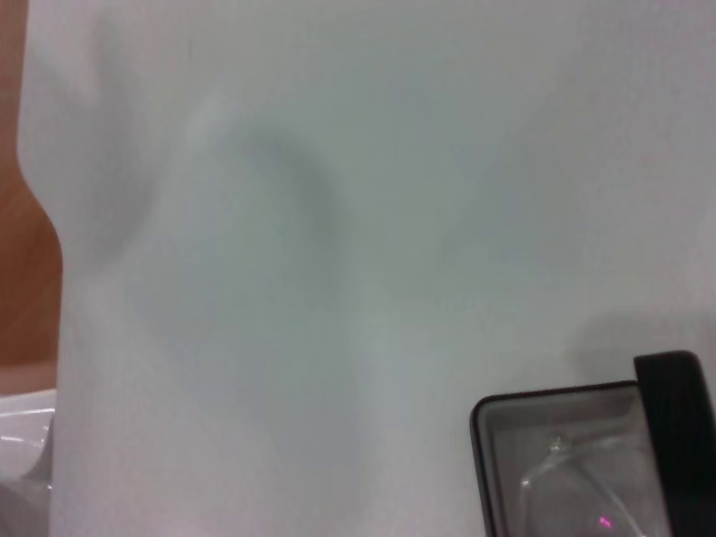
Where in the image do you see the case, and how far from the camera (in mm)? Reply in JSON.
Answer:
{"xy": [483, 417], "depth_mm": 245}

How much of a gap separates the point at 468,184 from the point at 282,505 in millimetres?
150

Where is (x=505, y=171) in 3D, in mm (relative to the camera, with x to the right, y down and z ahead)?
(60, -42, 290)

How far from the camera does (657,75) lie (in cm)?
30.5

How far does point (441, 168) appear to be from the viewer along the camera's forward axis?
0.961 feet

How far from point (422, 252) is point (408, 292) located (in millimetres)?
18

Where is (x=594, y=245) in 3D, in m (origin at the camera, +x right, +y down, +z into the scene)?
(0.093, -0.010, 0.277)

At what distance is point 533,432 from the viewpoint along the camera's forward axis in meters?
0.251

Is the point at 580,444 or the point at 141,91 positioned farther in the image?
the point at 141,91

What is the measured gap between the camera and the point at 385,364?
26.7cm

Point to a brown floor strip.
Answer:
(22, 281)

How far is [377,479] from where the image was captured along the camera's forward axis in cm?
25.5

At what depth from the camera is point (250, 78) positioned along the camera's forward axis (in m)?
0.314

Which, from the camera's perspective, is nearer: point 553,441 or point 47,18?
point 553,441

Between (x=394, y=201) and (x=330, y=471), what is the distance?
0.371 ft

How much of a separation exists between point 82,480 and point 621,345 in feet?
0.698

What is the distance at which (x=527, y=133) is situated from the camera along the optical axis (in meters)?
0.296

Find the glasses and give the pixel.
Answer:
(565, 468)

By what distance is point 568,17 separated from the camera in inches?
12.56
